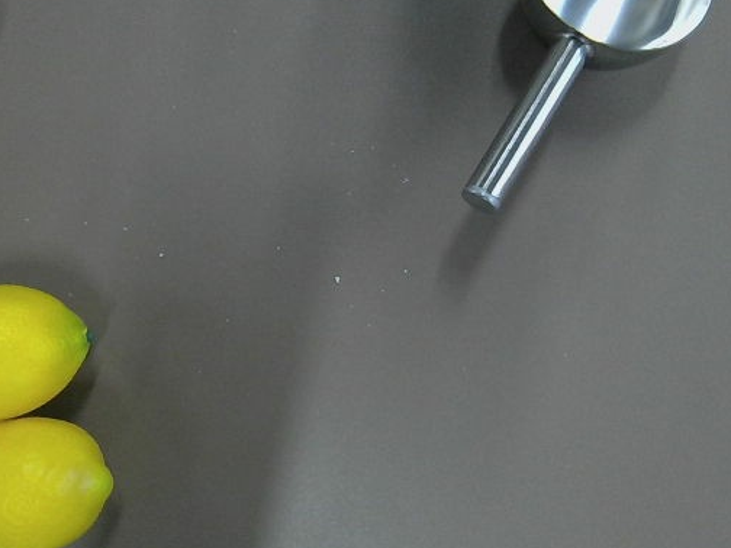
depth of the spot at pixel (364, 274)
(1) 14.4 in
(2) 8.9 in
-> (1)
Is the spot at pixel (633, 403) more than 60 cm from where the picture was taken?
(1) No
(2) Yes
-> (1)
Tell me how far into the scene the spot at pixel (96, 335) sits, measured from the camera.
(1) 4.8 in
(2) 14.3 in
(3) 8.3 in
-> (2)
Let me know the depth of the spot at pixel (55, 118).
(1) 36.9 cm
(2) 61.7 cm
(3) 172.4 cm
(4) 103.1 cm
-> (1)
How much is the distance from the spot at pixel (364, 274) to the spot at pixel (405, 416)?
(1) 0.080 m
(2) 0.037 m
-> (1)
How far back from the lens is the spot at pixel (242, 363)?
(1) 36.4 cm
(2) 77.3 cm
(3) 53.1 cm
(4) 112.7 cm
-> (1)
